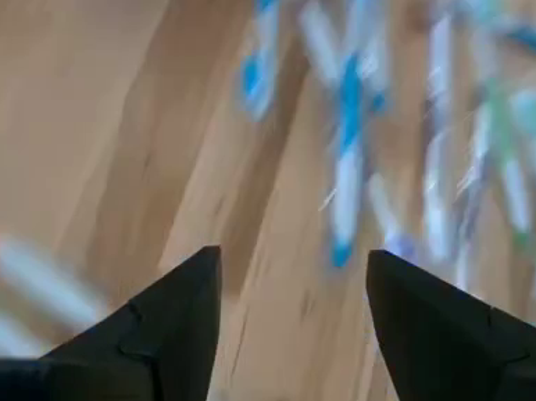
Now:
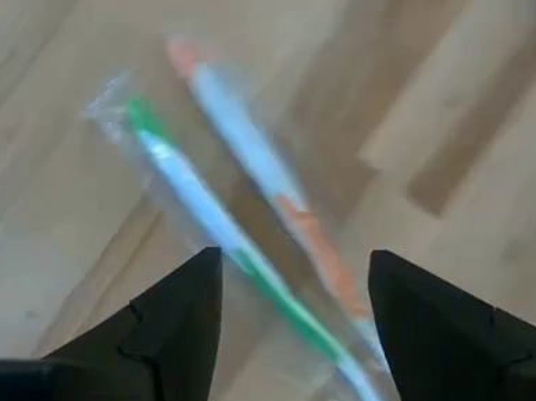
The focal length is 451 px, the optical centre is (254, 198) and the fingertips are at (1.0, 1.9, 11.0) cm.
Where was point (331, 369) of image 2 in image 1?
out of view
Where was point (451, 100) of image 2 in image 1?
[218, 205]
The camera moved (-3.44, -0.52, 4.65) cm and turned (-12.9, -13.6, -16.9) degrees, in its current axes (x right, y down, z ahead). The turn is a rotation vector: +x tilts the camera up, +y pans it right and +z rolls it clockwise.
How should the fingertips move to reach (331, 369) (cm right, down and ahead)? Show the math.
In image 1: out of view, so can't triangulate
Estimated depth: about 17.4 cm
Right of the camera = (x - centre x) * depth / focal length = (331 - 254) * 17.4 / 451 = 3.0 cm
Down from the camera = (y - centre y) * depth / focal length = (369 - 198) * 17.4 / 451 = 6.6 cm
Offset = (right, down, depth) - fingertips = (3.0, 6.6, 17.4) - (1.0, 1.9, 11.0) = (2.0, 4.7, 6.4) cm
Between the fingers? no
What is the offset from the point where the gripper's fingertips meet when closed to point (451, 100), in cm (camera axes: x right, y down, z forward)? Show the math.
In image 1: (218, 205)
Lens distortion: small
With the camera's turn undone = (218, 205) rotated by (12.9, 13.6, 16.9) degrees = (340, 108)
Shift in x = 340 - 451 = -111 px
Pixels from centre = 340 - 254 = 86 px
Depth = (focal length * move right - pixels from centre * move ahead) / shift = (451 * (-3.44) - 86 * 4.65) / (-111) = (-1551.44 - 399.9) / (-111) = -1951.34 / (-111) = 17.6 cm
Right of the camera = (x - centre x) * depth / focal length = (451 - 254) * 17.6 / 451 = 7.7 cm
Down from the camera = (y - centre y) * depth / focal length = (100 - 198) * 17.6 / 451 = -3.8 cm
Offset = (right, down, depth) - fingertips = (7.7, -3.8, 17.6) - (1.0, 1.9, 11.0) = (6.7, -5.7, 6.6) cm
Between the fingers? no
